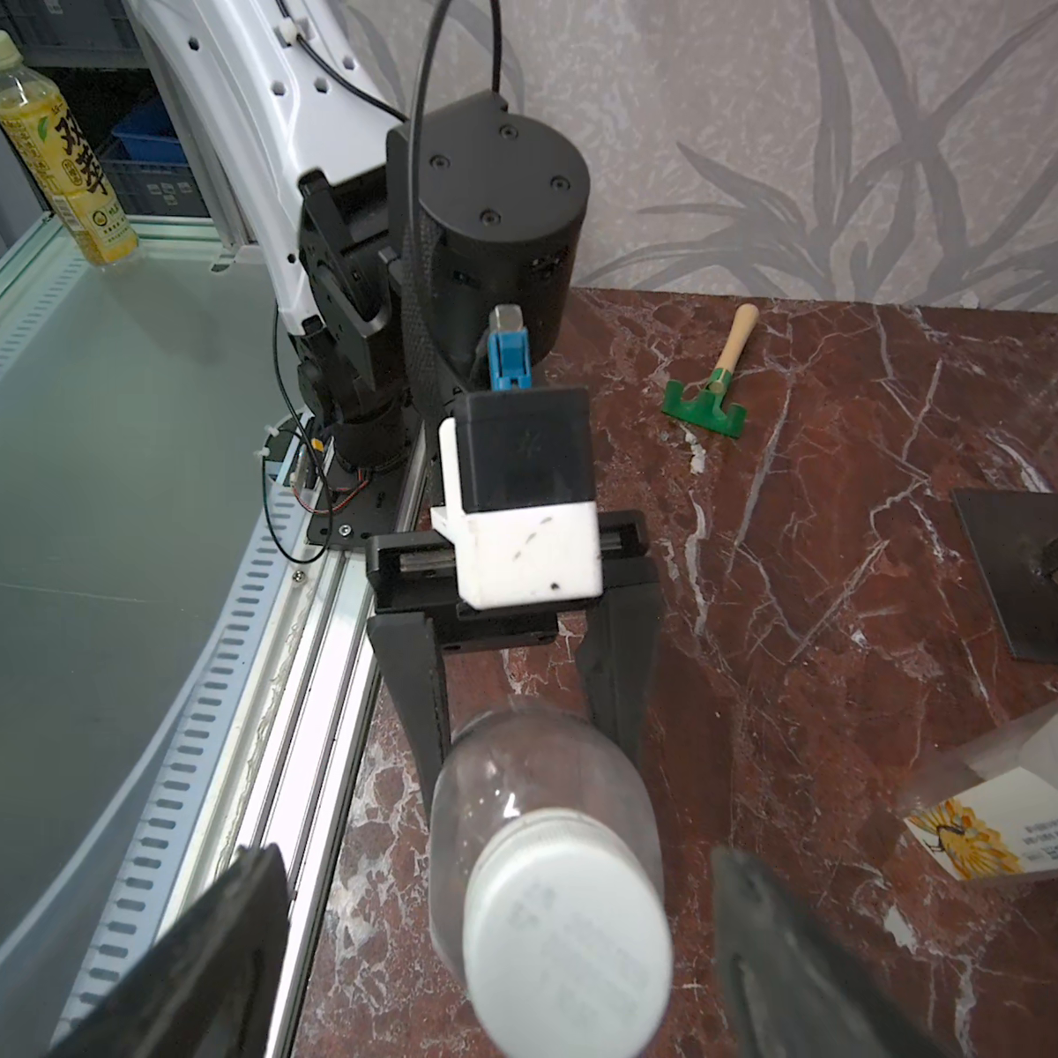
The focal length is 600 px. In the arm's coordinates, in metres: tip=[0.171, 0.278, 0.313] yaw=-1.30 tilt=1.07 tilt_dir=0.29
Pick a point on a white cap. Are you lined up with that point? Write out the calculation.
White cap: pixel (568, 935)
Spot straight below the gripper: (499, 889)
Error right in the image ≈ 0.013 m
Error up in the image ≈ -0.007 m
Image right, in the arm's axes = (cos(yaw), sin(yaw)) = (cos(-1.30), sin(-1.30)) = (0.267, -0.964)
Image up, in the arm's axes = (-sin(yaw), cos(yaw)) = (0.964, 0.267)
Move = error right · image right + error up · image up = 0.013 · (0.267, -0.964) + (-0.007) · (0.964, 0.267) = (-0.003, -0.014) m
Goal = tip + move = (0.171, 0.278) + (-0.003, -0.014) = (0.168, 0.264) m
Length of the move = √((-0.003)² + (-0.014)²) = 0.014 m
Lined up (within 0.02 m)? 0.014 < 0.02, so yes
